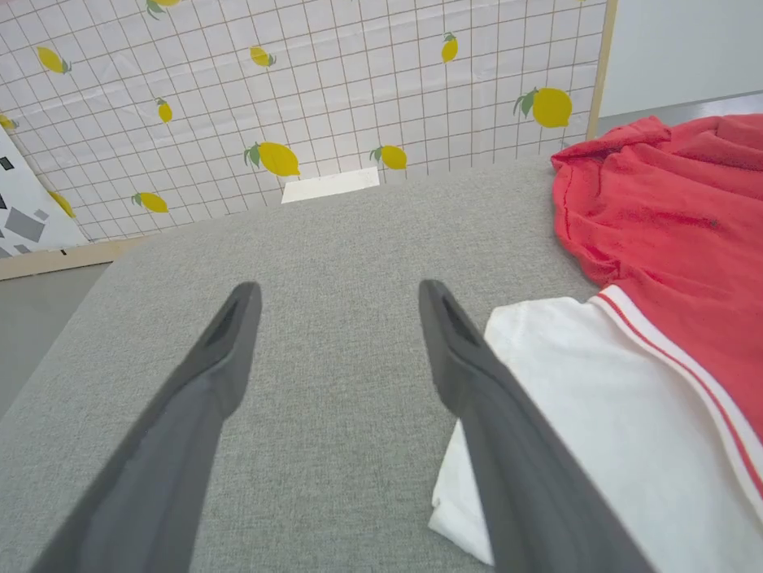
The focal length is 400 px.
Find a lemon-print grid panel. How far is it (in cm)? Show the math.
Location: (325, 94)
Edge pixels: (0, 113), (591, 113)
Apparent span = 591 − 0 = 591 px
Actual span ≈ 126.8 cm
Depth = focal length × actual span / apparent span = 400 × 126.8 / 591 = 85.8 cm
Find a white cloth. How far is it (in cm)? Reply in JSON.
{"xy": [586, 409], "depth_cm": 17.9}
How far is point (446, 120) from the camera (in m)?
0.83
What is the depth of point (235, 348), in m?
0.08
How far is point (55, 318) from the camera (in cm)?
99.4
